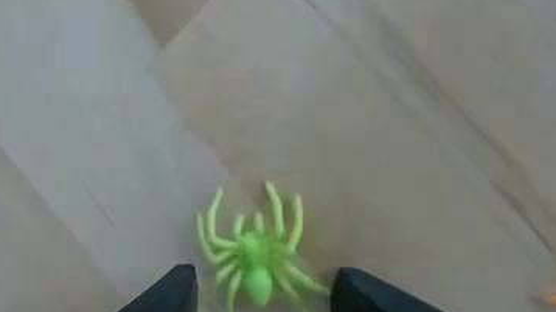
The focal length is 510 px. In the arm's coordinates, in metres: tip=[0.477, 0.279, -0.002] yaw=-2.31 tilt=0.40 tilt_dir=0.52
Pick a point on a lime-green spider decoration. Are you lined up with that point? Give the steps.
Lime-green spider decoration: pixel (252, 258)
Going straight down, the gripper lands at: (272, 284)
Gap right in the picture ≈ -0.004 m
Gap up in the picture ≈ 0.006 m
Picture right, in the arm's axes = (cos(yaw), sin(yaw)) = (cos(-2.31), sin(-2.31)) = (-0.674, -0.739)
Picture up, in the arm's axes = (-sin(yaw), cos(yaw)) = (0.739, -0.674)
Move = gap right · picture right + gap up · picture up = -0.004 · (-0.674, -0.739) + 0.006 · (0.739, -0.674) = (0.007, -0.001) m
New position = tip + move = (0.477, 0.279) + (0.007, -0.001) = (0.484, 0.278) m
Distance to move = √(0.007² + (-0.001)²) = 0.007 m
Lined up (within 0.02 m)? 0.007 < 0.02, so yes
